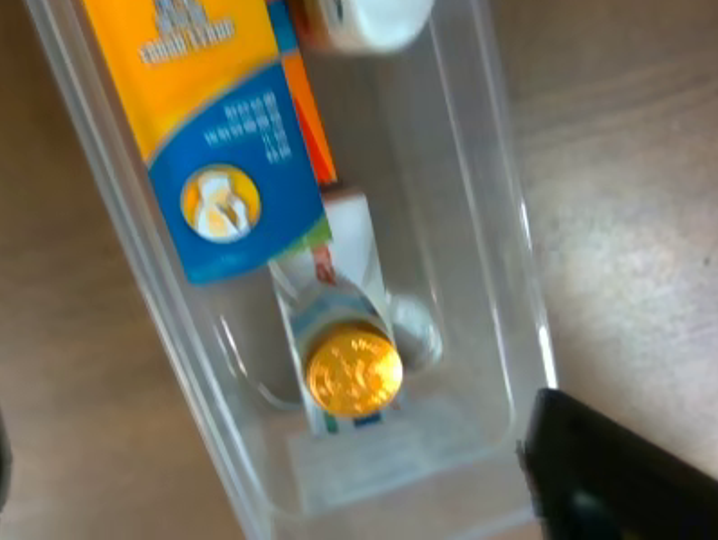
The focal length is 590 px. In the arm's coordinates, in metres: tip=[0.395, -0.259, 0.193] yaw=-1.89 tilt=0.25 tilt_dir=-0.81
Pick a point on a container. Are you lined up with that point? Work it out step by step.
Container: at (417, 477)
Where the gripper would land: (231, 234)
Offset right in the image ≈ 0.087 m
Offset up in the image ≈ -0.125 m
Image right, in the arm's axes = (cos(yaw), sin(yaw)) = (cos(-1.89), sin(-1.89)) = (-0.314, -0.949)
Image up, in the arm's axes = (-sin(yaw), cos(yaw)) = (0.949, -0.314)
Move = offset right × image right + offset up × image up = 0.087 × (-0.314, -0.949) + (-0.125) × (0.949, -0.314) = (-0.146, -0.043) m
Target = tip + move = (0.395, -0.259) + (-0.146, -0.043) = (0.249, -0.302) m
Distance to move = √((-0.146)² + (-0.043)²) = 0.152 m
Lined up (within 0.02 m)? 0.152 ≥ 0.02, so no
